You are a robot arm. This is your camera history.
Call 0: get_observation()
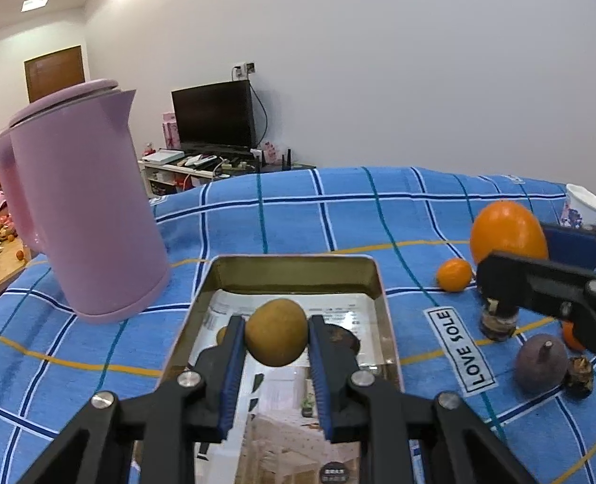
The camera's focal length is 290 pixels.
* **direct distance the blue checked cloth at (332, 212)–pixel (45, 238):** 13 inches
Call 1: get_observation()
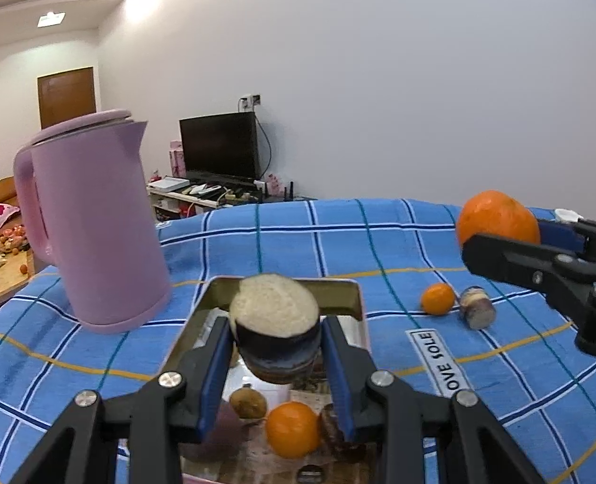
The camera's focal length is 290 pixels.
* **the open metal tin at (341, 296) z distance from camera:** 11 inches
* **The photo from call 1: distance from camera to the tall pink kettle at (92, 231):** 9 inches
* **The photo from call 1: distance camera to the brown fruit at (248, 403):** 7 inches
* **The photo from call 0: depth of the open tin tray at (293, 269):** 10 inches
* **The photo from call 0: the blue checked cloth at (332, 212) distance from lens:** 15 inches
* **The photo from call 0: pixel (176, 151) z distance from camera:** 85 inches
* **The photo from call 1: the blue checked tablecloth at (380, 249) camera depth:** 16 inches
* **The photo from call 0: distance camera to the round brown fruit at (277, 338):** 4 inches
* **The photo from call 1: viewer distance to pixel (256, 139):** 67 inches
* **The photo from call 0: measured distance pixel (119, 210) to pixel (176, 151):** 88 inches
